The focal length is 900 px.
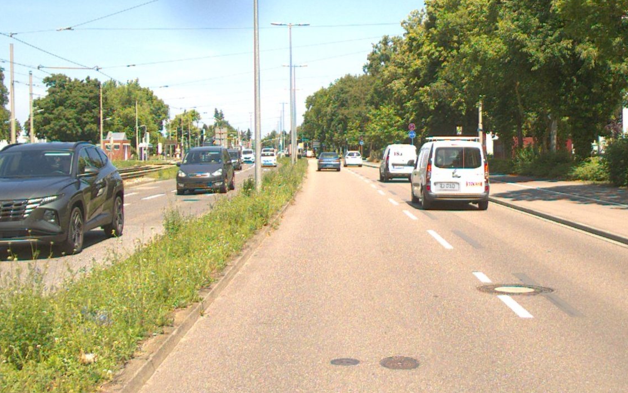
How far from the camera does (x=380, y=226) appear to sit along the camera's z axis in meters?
18.3

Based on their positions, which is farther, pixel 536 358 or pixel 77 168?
pixel 77 168

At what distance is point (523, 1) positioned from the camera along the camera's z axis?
39042 millimetres

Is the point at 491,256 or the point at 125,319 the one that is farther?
the point at 491,256

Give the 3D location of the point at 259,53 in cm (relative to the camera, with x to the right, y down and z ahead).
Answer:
(-150, -373, 2461)

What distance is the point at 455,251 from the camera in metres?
13.7

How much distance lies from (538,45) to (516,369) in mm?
30941

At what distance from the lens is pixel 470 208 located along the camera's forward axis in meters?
24.5

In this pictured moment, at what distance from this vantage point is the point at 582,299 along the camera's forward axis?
919 cm

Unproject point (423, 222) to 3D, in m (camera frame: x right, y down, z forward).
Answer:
(2.38, 0.54, 19.44)

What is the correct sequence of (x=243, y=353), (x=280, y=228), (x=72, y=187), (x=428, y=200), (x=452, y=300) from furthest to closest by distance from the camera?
(x=428, y=200) > (x=280, y=228) > (x=72, y=187) > (x=452, y=300) > (x=243, y=353)

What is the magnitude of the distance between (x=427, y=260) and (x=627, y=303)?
156 inches

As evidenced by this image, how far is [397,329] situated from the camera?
7767 millimetres

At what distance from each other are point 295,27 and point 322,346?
157 feet

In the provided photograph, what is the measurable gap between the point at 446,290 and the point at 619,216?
10.9 metres

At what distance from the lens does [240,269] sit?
37.6 ft

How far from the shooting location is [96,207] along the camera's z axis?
15.0 meters

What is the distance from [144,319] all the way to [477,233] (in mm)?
10549

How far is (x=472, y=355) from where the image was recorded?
6761mm

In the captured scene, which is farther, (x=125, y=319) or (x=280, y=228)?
(x=280, y=228)

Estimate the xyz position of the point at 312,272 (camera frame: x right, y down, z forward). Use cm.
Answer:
(-2, 91, 1145)

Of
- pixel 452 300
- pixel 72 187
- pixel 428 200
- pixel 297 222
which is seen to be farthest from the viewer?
pixel 428 200

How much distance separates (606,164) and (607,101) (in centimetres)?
725
